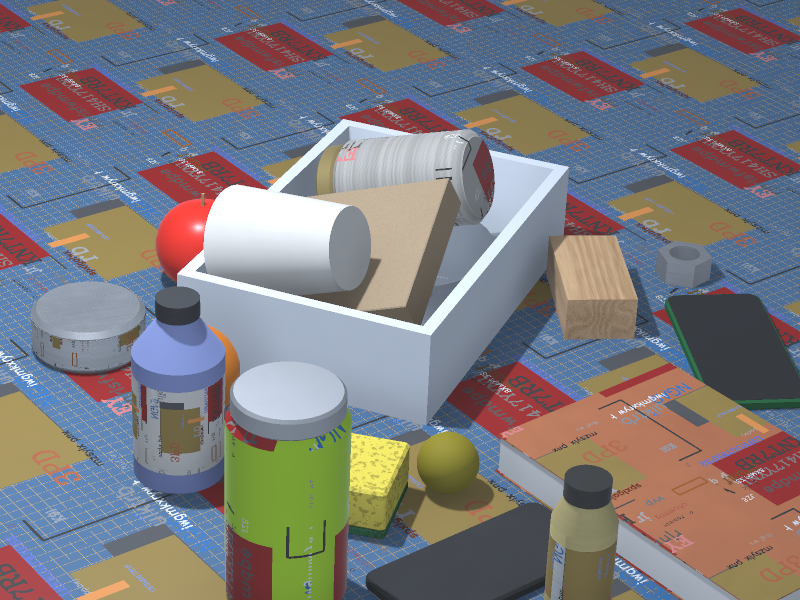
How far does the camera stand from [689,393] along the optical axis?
5.325ft

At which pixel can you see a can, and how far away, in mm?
(87, 326), 1664 mm

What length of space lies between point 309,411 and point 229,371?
249 mm

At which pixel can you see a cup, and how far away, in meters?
(286,241), 1.628 meters

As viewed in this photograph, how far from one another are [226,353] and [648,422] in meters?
0.30

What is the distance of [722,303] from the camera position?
5.857 ft

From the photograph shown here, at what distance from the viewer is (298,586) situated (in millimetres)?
1404

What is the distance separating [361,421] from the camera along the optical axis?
1.63 meters

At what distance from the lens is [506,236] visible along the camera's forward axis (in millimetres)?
1727

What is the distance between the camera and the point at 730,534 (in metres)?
1.47

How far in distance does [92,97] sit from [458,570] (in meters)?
0.80

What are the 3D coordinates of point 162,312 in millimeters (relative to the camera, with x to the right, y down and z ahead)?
(-157, 8, 1495)

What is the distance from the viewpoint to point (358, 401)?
1.64 metres

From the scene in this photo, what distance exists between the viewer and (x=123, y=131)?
203.6 cm

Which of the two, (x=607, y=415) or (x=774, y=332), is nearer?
(x=607, y=415)

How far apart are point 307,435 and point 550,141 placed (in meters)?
0.76

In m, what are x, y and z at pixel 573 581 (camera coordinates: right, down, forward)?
(0.108, 0.175, 1.412)

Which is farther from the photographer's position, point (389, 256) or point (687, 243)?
point (687, 243)

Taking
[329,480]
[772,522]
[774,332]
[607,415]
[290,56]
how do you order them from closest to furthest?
[329,480], [772,522], [607,415], [774,332], [290,56]
